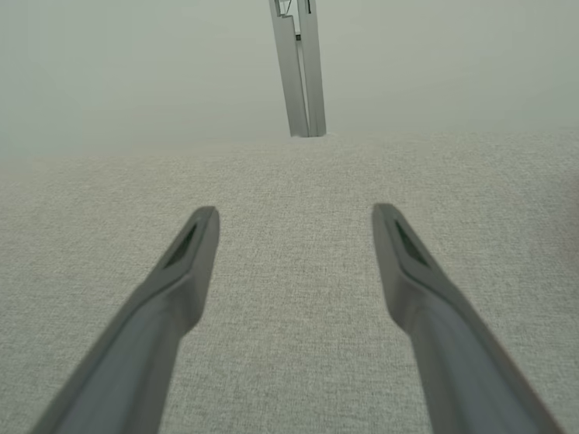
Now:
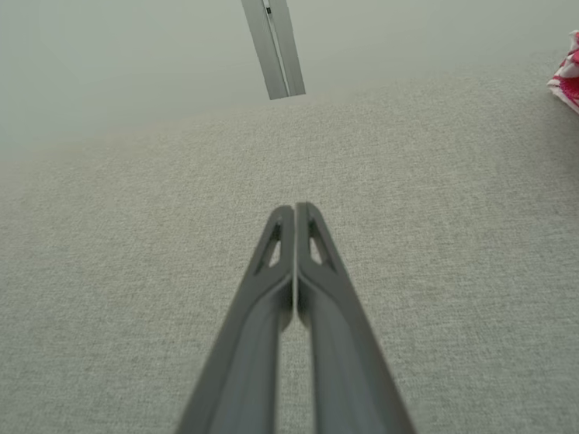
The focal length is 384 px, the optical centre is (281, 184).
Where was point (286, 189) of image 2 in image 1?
[308, 244]
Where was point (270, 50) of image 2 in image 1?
[296, 83]
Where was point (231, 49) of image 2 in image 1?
[257, 78]
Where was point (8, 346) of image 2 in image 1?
[2, 380]
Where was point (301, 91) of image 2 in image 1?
[322, 128]
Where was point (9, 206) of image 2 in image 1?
[19, 218]
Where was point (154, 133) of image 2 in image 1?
[174, 159]
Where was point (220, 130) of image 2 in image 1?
[242, 166]
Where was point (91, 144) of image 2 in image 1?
[108, 161]
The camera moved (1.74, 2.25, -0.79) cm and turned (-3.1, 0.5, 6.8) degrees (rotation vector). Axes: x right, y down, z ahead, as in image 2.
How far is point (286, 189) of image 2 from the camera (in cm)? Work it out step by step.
Match in image 1: (308, 244)
Lens distortion: small
Without the rotation = (308, 244) rotated by (3.1, -0.5, -6.8) degrees = (310, 220)
Shift in y = 220 − 189 = 31 px
Pixels from centre = 220 − 184 = 36 px
Depth = (focal length × move down − pixels from centre × move ahead) ÷ shift = (384 × 2.25 − 36 × (-0.79)) ÷ 31 = (864 − (-28.44)) ÷ 31 = 892.44 ÷ 31 = 28.8 cm
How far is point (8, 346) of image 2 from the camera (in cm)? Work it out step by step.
Match in image 1: (2, 380)
Lens distortion: too large to triangulate
Depth by eye ≈ 23.9 cm
